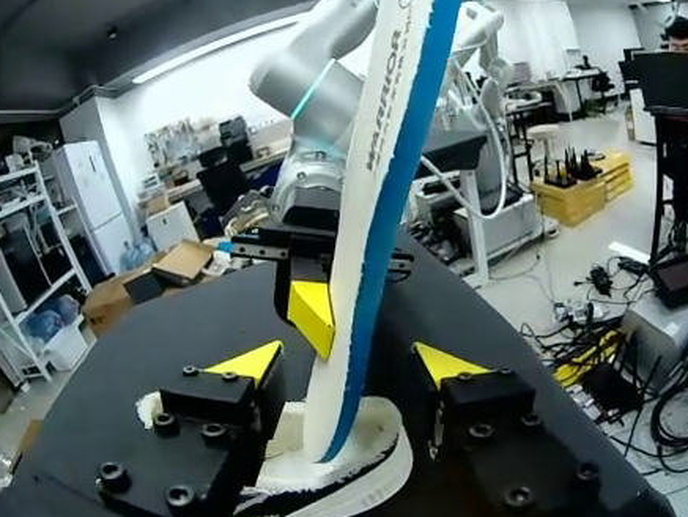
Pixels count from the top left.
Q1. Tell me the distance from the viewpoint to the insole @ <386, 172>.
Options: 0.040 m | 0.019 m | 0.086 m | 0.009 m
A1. 0.086 m

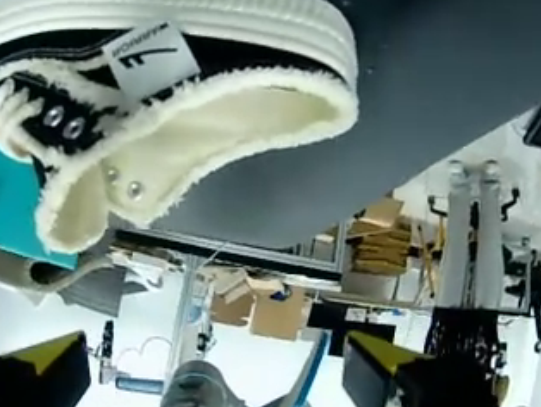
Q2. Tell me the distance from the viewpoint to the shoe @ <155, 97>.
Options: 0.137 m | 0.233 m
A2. 0.137 m

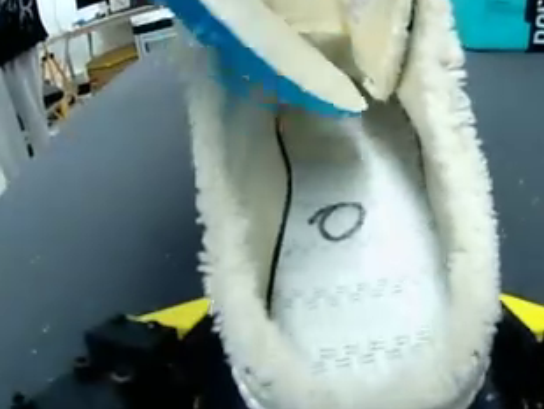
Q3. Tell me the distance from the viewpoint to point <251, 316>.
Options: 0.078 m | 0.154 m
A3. 0.078 m

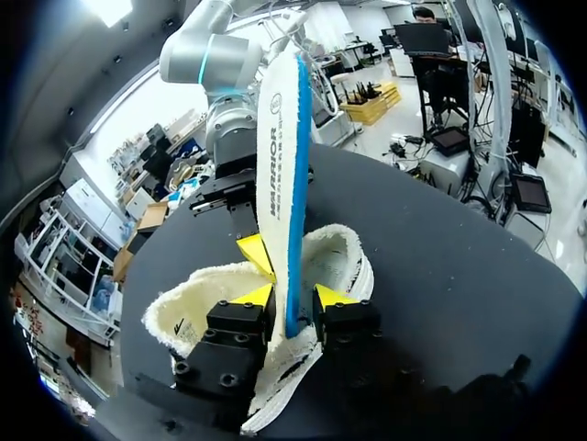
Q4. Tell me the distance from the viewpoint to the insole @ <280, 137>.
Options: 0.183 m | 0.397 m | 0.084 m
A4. 0.084 m

